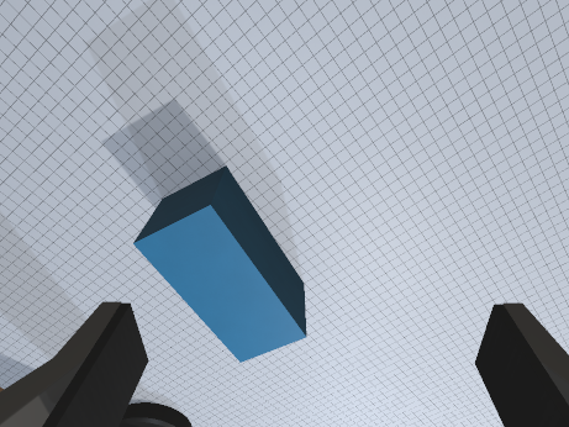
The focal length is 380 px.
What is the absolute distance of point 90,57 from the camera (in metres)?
0.238

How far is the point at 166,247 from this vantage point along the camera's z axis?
23.1cm

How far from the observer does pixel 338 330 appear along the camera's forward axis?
345 millimetres

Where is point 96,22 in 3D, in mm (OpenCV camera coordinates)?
(-108, -110, 230)

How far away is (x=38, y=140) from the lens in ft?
0.866

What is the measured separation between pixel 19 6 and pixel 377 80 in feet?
0.694

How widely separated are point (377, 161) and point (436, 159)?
0.042 metres

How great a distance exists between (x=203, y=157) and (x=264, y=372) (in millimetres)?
228

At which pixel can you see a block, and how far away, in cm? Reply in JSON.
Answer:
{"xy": [226, 265], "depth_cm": 23.7}

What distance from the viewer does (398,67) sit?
236 mm

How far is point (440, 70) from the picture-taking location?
9.31 inches

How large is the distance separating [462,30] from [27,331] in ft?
1.381

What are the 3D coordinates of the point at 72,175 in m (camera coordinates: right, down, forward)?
(-0.149, -0.026, 0.276)

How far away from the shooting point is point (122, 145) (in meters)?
0.264

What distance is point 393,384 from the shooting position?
0.381 metres
